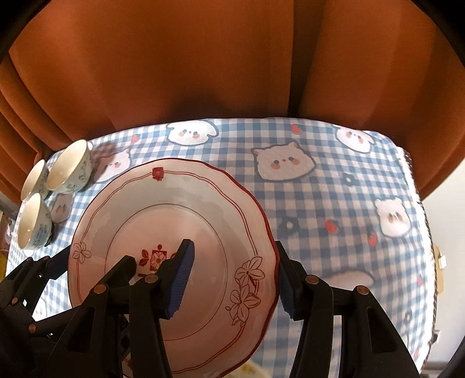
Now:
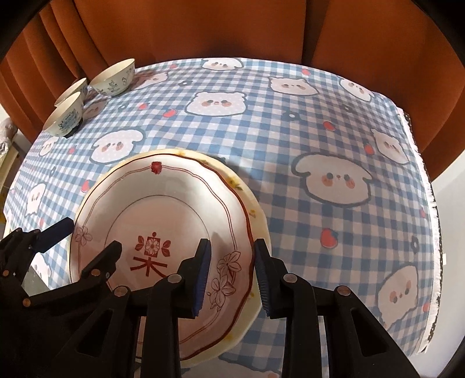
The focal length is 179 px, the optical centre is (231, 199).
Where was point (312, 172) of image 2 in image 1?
hidden
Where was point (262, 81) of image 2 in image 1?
[247, 162]
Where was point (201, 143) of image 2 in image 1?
hidden
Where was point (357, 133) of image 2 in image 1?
[361, 220]
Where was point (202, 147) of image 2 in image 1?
hidden
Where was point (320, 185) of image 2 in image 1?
hidden
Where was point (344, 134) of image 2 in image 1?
[348, 230]
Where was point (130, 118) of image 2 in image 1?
hidden
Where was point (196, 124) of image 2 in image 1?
hidden
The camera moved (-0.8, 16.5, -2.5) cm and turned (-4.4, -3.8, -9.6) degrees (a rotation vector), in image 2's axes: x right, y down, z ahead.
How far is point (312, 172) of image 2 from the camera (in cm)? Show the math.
Match in image 1: hidden, so can't triangulate
Depth ≈ 20.5 cm
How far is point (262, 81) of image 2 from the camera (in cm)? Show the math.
Match in image 1: (247, 162)
Lens distortion: too large to triangulate
Depth ≈ 30.4 cm
